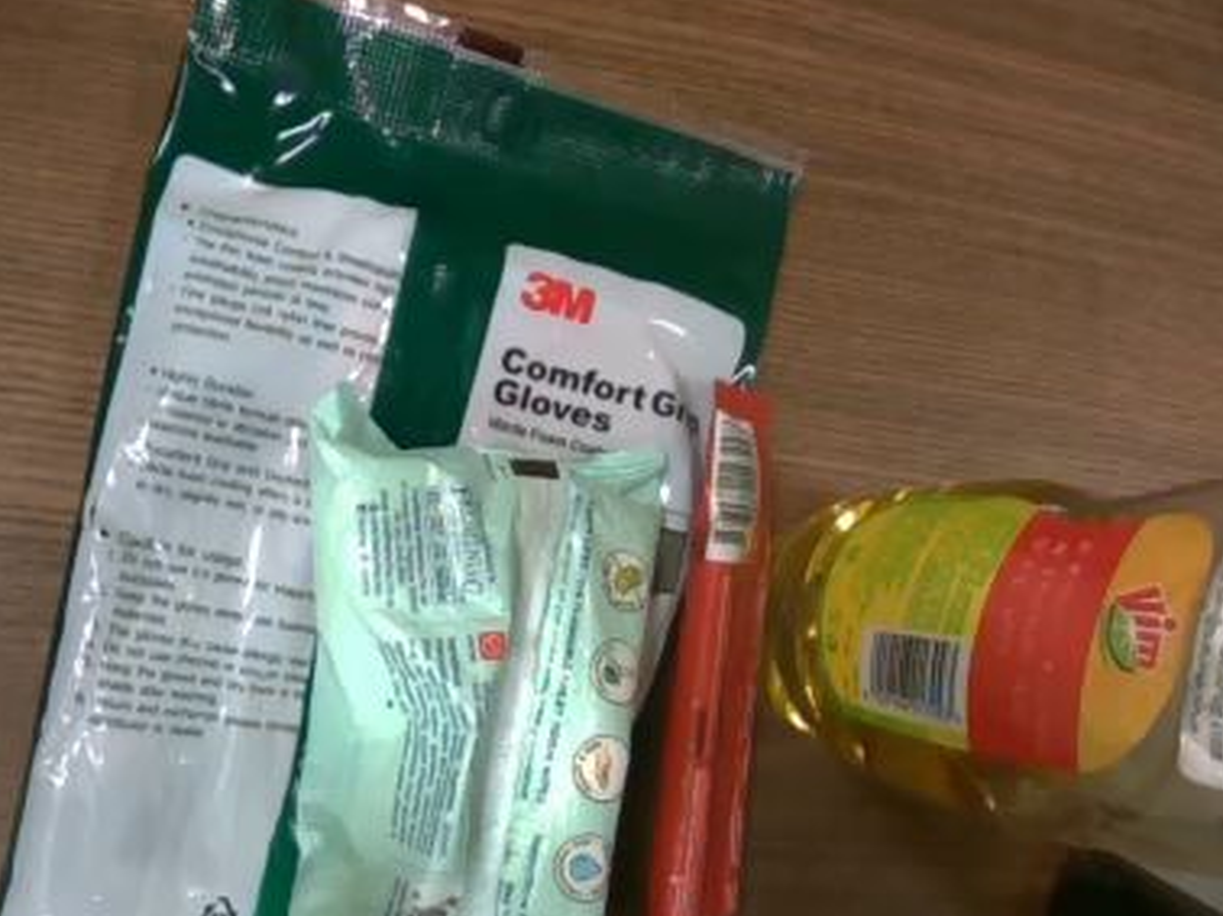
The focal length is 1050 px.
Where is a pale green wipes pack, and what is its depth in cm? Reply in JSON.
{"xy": [486, 545], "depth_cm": 19.5}
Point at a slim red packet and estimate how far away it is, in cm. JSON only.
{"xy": [703, 791], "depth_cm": 23.2}
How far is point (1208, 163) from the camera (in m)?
0.285
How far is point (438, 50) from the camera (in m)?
0.222
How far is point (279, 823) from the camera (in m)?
0.216
